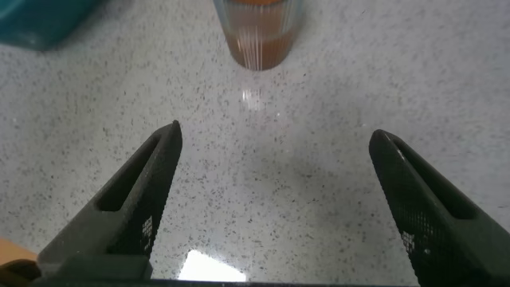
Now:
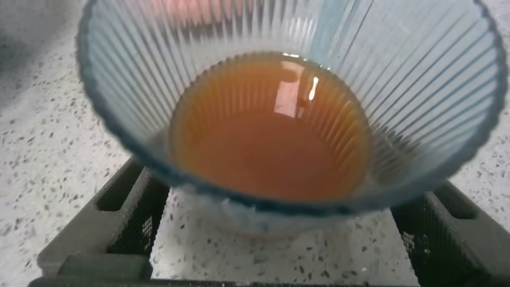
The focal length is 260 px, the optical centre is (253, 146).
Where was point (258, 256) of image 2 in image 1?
[255, 76]
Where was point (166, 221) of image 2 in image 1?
[213, 62]
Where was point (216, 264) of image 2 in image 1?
[236, 79]
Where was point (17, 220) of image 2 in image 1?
[148, 62]
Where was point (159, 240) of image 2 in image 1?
[211, 69]
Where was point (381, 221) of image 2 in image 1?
[314, 63]
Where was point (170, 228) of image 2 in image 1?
[215, 65]
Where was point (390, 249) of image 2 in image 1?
[317, 74]
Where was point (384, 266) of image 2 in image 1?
[312, 81]
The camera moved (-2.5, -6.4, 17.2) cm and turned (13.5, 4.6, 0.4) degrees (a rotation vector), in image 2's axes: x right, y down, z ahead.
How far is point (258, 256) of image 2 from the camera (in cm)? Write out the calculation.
Same point in image 1: (255, 76)
Lens distortion: small
Corrected for the turn = (255, 76) rotated by (-13.5, -4.6, -0.4) degrees = (234, 139)
Parallax in y = 139 - 256 = -117 px
Pixels from centre = 139 - 146 = -7 px
Depth = (focal length × move down - pixels from centre × move ahead) / parallax = (260 × (-6.4) - (-7) × 17.2) / (-117) = (-1664 - (-120.4)) / (-117) = -1543.6 / (-117) = 13.2 cm
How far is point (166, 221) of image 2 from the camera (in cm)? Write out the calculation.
Same point in image 1: (213, 62)
Lens distortion: small
Corrected for the turn = (213, 62) rotated by (-13.5, -4.6, -0.4) degrees = (193, 126)
Parallax in y = 126 - 221 = -95 px
Pixels from centre = 126 - 146 = -20 px
Depth = (focal length × move down - pixels from centre × move ahead) / parallax = (260 × (-6.4) - (-20) × 17.2) / (-95) = (-1664 - (-344)) / (-95) = -1320 / (-95) = 13.9 cm
